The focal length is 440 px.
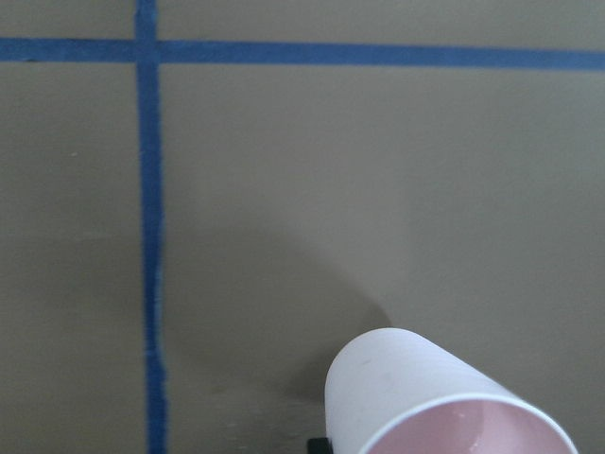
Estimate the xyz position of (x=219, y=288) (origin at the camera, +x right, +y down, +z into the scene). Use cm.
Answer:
(-4.0, 2.8, 21.2)

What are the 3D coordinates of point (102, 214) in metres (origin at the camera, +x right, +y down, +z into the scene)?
(-0.091, -0.007, 0.200)

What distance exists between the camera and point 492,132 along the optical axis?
0.227m

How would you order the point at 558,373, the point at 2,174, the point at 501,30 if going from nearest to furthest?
the point at 2,174 < the point at 501,30 < the point at 558,373

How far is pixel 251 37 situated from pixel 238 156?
55mm

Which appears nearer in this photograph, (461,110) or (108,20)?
(108,20)

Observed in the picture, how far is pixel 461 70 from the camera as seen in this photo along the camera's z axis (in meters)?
0.221

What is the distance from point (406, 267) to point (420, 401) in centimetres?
9.1

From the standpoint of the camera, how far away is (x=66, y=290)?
0.201m

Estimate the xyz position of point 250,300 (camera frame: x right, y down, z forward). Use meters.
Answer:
(-0.026, 0.035, 0.215)

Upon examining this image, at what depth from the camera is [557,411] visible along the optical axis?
0.249 m

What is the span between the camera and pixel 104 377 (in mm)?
207

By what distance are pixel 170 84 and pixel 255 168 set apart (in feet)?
0.176

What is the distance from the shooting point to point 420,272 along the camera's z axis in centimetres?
22.8

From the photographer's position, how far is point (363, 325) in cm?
22.5

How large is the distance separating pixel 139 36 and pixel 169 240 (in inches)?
3.65

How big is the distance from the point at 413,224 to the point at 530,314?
3.36 inches

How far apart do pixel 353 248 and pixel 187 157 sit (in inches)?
3.59

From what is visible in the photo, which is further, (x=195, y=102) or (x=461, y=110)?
(x=461, y=110)

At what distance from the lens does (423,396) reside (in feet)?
0.481

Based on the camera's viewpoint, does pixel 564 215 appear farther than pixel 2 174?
Yes

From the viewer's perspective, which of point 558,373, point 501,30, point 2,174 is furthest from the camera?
point 558,373

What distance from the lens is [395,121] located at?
218 millimetres
